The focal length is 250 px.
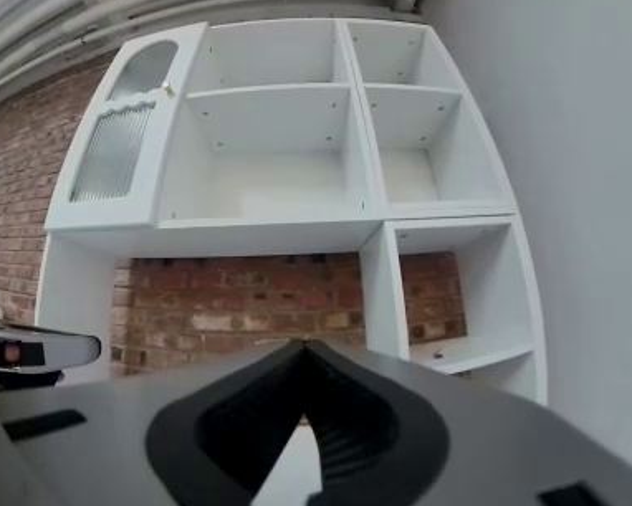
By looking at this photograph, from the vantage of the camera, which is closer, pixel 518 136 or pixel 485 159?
pixel 485 159

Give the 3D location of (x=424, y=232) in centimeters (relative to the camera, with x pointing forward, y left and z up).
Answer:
(44.2, -20.0, 3.5)

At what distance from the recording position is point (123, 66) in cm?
47.9

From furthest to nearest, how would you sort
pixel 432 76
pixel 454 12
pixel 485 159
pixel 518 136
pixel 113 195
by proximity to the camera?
pixel 454 12 > pixel 518 136 > pixel 432 76 > pixel 485 159 > pixel 113 195

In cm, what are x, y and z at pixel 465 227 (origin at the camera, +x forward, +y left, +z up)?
(43.5, -28.3, 4.3)

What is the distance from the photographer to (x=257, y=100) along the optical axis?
501 millimetres

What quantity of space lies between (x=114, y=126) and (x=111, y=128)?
1.0 centimetres

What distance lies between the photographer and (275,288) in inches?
26.93

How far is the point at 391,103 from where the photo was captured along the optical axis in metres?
0.53

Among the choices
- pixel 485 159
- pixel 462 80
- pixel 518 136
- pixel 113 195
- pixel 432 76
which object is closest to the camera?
pixel 113 195

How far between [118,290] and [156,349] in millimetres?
228

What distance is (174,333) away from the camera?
646 mm

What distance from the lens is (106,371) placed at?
0.54 meters

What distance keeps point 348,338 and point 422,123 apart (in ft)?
2.03

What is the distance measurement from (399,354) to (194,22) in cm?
170.4

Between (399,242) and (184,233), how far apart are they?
0.42m

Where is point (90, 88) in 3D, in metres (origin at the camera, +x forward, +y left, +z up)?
(0.856, 1.199, 0.835)

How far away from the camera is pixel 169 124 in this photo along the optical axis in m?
0.42

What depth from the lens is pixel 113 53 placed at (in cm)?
92.2

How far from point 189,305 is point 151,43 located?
791 mm

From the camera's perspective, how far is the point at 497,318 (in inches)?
18.77

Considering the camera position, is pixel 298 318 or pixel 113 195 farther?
pixel 298 318

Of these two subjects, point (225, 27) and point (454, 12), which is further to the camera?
point (454, 12)
